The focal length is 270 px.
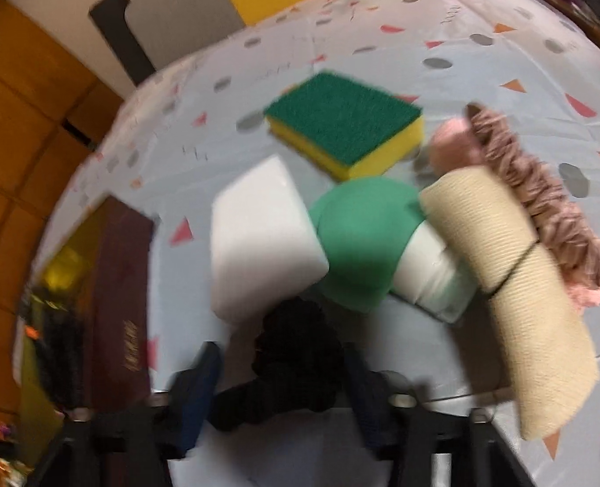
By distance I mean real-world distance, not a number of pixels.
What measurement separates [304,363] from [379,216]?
7.1cm

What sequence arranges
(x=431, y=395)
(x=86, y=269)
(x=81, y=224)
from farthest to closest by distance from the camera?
1. (x=86, y=269)
2. (x=81, y=224)
3. (x=431, y=395)

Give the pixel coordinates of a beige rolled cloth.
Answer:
[514,286]

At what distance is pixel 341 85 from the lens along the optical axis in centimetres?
17.7

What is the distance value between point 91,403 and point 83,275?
0.236 meters

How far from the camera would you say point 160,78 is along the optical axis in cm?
55.2

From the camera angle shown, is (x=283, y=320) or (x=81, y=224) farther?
(x=81, y=224)

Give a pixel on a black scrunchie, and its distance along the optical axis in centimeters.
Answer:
(293, 357), 10.5 centimeters

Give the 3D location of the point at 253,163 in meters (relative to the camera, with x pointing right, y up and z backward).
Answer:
(-0.036, 0.065, -0.211)

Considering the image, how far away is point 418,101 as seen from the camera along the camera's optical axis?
0.610ft

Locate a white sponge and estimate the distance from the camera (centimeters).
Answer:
[259,242], 13.4 centimeters

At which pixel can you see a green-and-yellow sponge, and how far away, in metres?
(347,123), 0.156 metres

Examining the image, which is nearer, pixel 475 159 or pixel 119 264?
pixel 475 159

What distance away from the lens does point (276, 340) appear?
0.109 meters

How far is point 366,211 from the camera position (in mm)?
122

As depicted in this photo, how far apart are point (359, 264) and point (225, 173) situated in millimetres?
154

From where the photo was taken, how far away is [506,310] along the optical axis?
0.222 feet

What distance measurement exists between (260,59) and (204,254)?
0.338 meters

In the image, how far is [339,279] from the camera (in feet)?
0.396

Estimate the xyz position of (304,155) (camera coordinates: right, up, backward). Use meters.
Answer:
(0.004, 0.066, -0.196)

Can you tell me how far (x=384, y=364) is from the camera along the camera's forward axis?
4.51 inches
